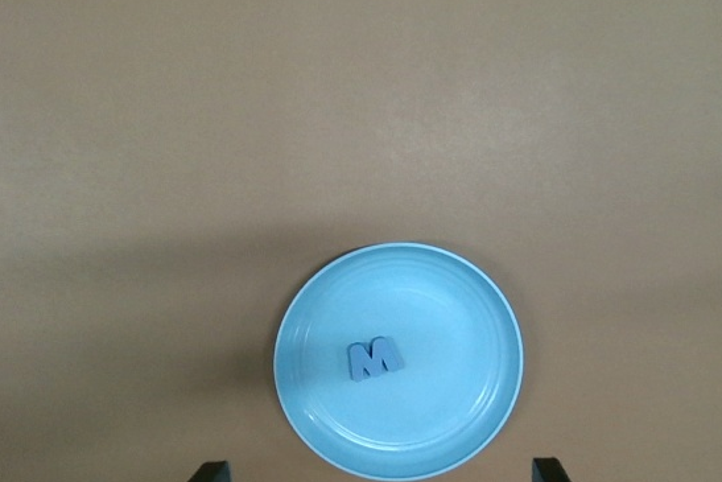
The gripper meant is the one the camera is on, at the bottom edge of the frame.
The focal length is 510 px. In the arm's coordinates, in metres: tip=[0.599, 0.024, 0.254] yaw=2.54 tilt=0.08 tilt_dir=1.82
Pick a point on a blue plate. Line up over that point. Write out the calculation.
Blue plate: at (397, 351)
Where the gripper would land: (382, 303)
Gap right in the image ≈ 0.011 m
Gap up in the image ≈ -0.041 m
Image right, in the arm's axes = (cos(yaw), sin(yaw)) = (cos(2.54), sin(2.54)) = (-0.824, 0.566)
Image up, in the arm's axes = (-sin(yaw), cos(yaw)) = (-0.566, -0.824)
Move = gap right × image right + gap up × image up = 0.011 × (-0.824, 0.566) + (-0.041) × (-0.566, -0.824) = (0.014, 0.040) m
Goal = tip + move = (0.599, 0.024) + (0.014, 0.040) = (0.613, 0.064) m
Length of the move = √(0.014² + 0.040²) = 0.042 m
Lined up to begin with (within 0.02 m)? 0.042 ≥ 0.02, so no
